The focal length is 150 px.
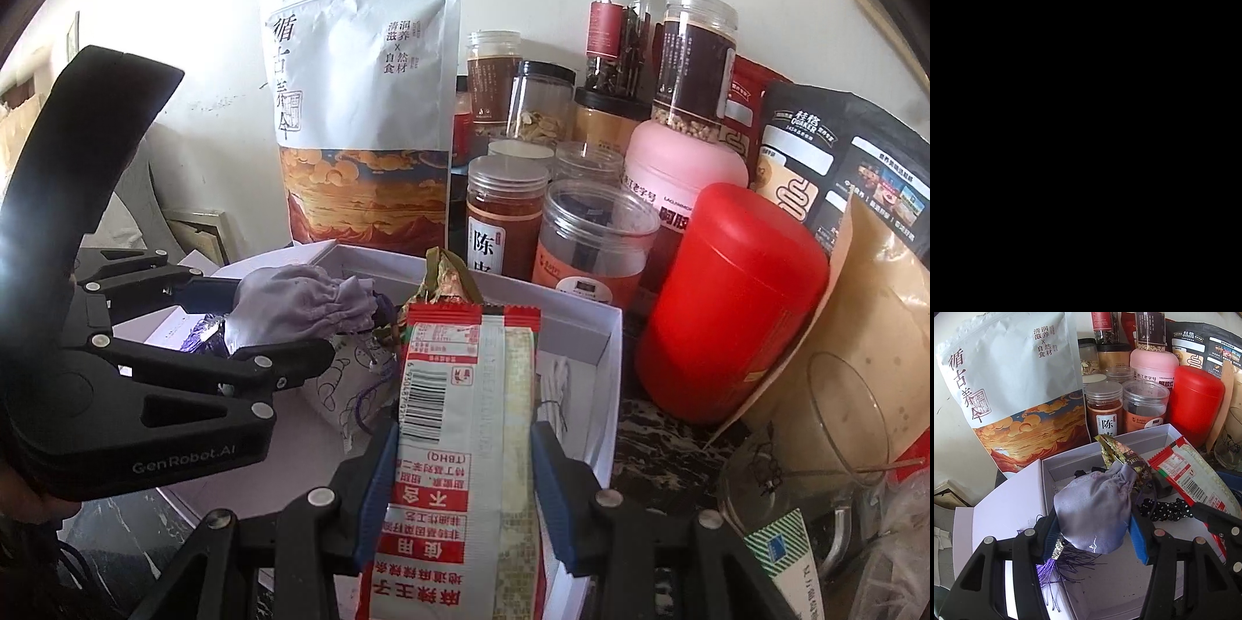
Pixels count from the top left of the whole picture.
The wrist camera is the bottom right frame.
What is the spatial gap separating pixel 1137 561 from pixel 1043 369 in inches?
10.23

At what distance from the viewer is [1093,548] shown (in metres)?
0.093

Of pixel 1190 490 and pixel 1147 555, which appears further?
pixel 1190 490

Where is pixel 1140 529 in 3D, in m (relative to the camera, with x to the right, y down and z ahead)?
(0.033, 0.040, 0.080)

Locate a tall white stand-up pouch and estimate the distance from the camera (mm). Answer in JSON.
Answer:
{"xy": [1012, 373], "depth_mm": 126}

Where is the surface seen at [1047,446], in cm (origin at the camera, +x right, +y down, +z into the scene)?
(-5.9, -2.9, 20.5)

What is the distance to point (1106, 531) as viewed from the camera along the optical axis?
0.093 meters

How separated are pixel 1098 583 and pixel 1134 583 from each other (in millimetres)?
46

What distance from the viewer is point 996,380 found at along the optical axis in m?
0.125

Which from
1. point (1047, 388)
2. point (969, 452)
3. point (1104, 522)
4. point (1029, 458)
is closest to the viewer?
point (1104, 522)

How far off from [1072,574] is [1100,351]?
0.398 metres

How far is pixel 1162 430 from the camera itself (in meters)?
0.226

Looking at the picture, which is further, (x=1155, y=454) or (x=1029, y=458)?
(x=1155, y=454)

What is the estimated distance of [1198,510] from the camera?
9.2 cm

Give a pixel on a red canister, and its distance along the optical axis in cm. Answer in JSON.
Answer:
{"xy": [1195, 404], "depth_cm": 17.9}

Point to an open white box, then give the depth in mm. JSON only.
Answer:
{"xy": [1073, 456], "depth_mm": 219}

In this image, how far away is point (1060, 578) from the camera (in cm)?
10.7

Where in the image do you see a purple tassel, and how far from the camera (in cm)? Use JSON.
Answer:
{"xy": [1054, 563], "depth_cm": 11.6}

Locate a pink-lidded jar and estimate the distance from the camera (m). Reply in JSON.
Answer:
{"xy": [1154, 363], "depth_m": 0.199}

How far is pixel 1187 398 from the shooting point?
18.6 cm

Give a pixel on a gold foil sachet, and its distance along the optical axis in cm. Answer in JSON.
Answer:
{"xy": [1116, 452], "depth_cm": 18.8}

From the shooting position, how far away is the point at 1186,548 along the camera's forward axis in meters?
0.059

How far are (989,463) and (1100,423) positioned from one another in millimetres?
456
